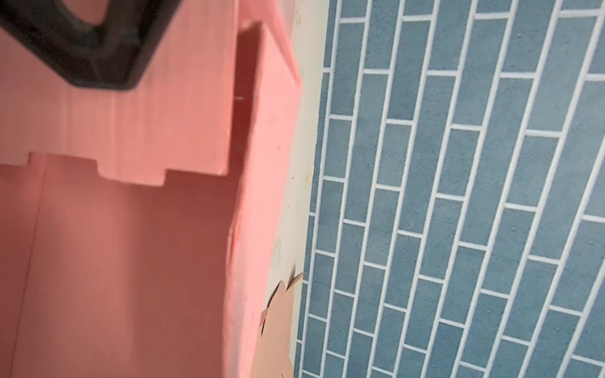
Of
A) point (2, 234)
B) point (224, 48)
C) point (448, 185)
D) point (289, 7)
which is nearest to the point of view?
point (224, 48)

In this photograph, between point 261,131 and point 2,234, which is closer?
point 261,131

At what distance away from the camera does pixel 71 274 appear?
0.128 m

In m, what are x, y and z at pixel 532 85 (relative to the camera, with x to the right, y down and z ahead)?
(0.273, -0.117, 0.541)

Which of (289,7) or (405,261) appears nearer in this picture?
(289,7)

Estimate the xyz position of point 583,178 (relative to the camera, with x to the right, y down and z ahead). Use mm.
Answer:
(339, -10, 554)

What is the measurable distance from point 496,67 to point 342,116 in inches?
7.63

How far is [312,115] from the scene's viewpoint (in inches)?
21.50

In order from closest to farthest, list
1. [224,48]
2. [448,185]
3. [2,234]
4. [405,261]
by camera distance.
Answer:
[224,48]
[2,234]
[448,185]
[405,261]

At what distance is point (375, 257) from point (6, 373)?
1.892ft

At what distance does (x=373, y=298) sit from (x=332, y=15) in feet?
1.406

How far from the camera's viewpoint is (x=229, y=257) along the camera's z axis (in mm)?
79

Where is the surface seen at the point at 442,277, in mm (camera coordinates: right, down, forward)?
(208, 131, 629)

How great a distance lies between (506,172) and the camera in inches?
22.49

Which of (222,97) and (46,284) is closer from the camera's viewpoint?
(222,97)

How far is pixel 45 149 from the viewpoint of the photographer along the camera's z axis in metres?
0.088

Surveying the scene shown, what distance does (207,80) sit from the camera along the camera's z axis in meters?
0.077

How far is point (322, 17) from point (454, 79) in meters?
0.192

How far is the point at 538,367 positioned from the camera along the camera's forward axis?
2.061ft

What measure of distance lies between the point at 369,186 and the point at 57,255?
0.532 meters

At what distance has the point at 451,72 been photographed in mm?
558

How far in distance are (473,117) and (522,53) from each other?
82 mm

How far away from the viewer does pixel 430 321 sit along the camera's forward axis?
2.142ft
